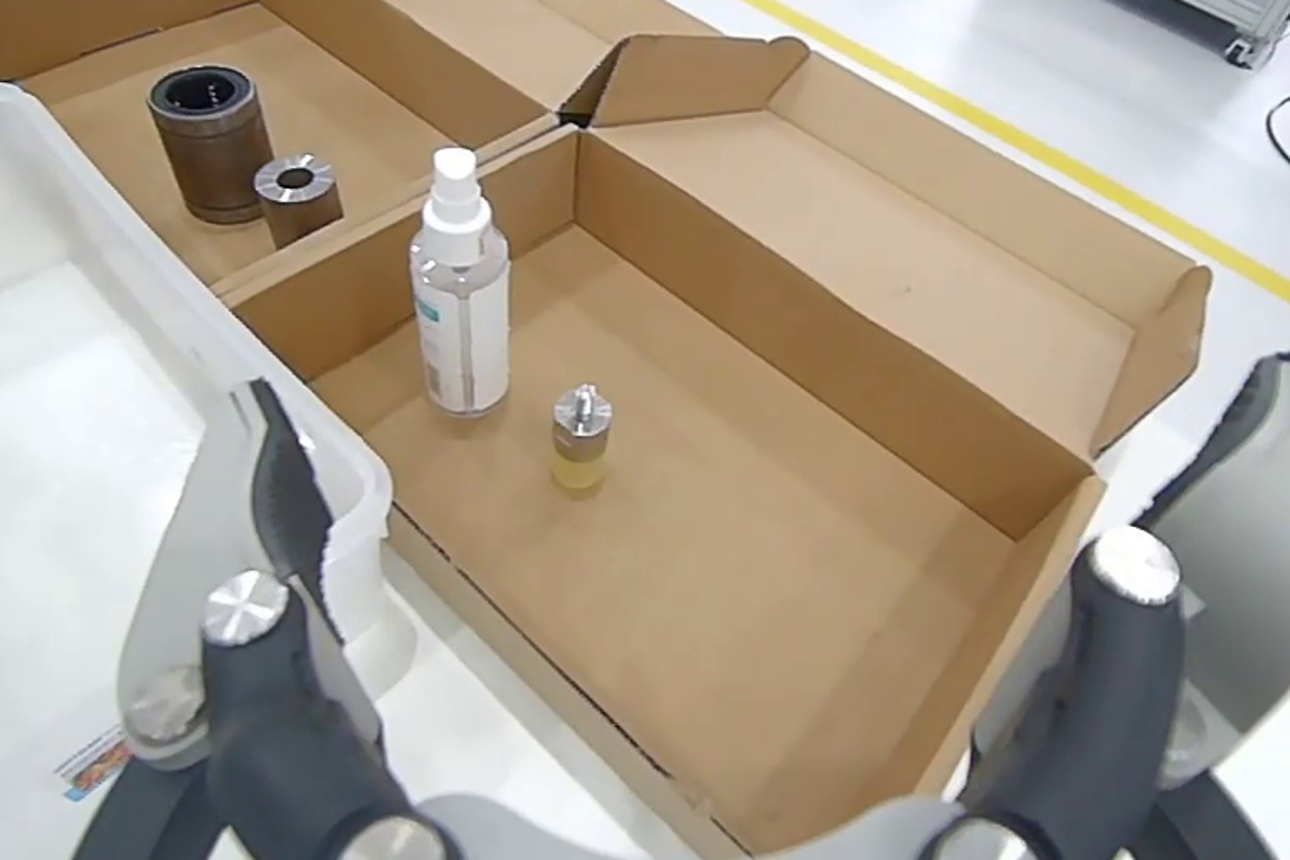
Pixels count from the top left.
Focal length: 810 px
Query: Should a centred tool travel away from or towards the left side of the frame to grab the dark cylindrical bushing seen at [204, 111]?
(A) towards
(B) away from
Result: A
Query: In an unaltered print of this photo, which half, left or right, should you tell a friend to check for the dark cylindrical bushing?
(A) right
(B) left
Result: B
